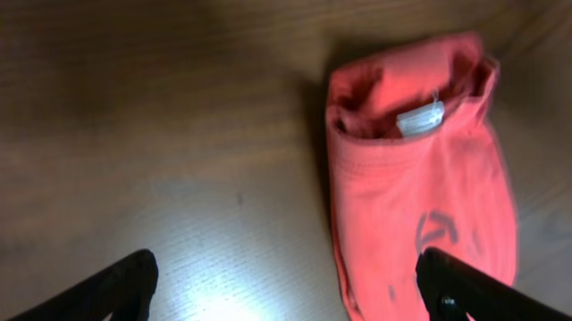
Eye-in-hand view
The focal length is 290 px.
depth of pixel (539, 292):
0.359 m.
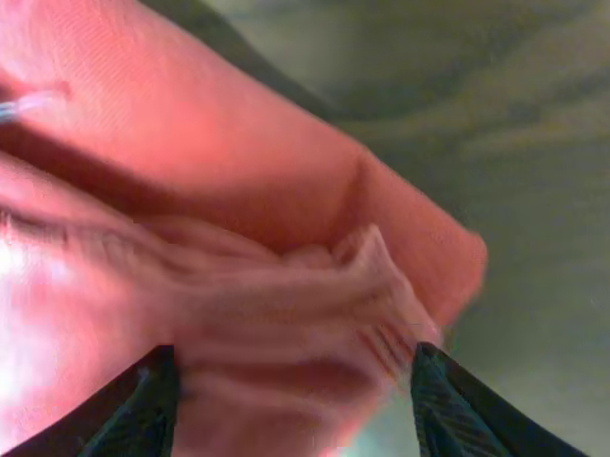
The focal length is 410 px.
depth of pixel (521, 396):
0.128 m.
